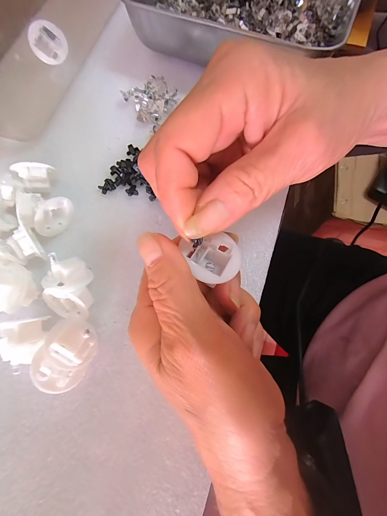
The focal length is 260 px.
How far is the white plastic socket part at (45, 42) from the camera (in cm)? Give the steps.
Endpoints: (47, 20), (47, 64)
Real size ≈ 4.3 cm
Size in the image = 64 - 20 = 44 px
Distance from the camera = focal length * real size / size in the image = 260 * 4.3 / 44 = 25.4 cm
